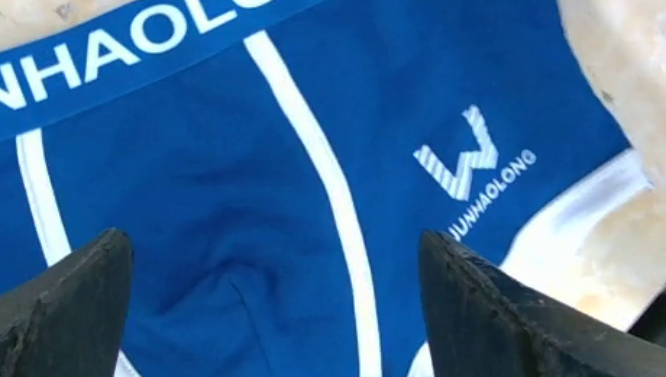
### nearer the camera? pixel <348, 19> or pixel <26, 321>
Pixel <26, 321>

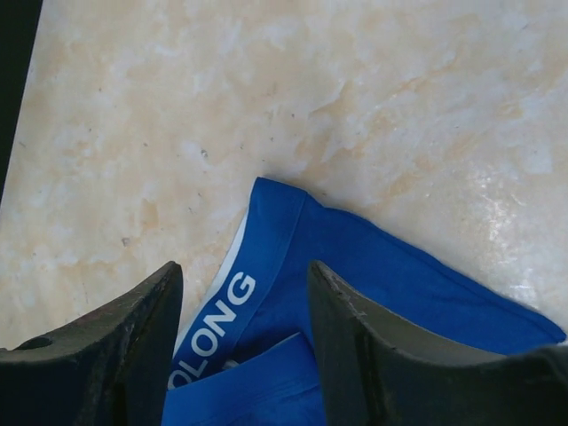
### nearer the camera? pixel <445, 182> or pixel <225, 140>
Pixel <445, 182>

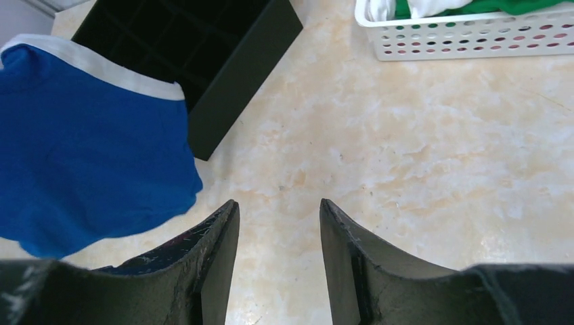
### nearer the camera? pixel <138, 89> or pixel <334, 146>
Pixel <138, 89>

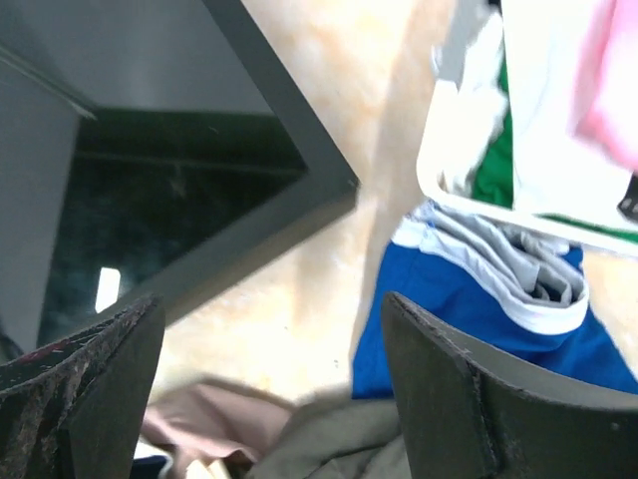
### nearer the camera? pixel <38, 260> or pixel <310, 21>
Pixel <38, 260>

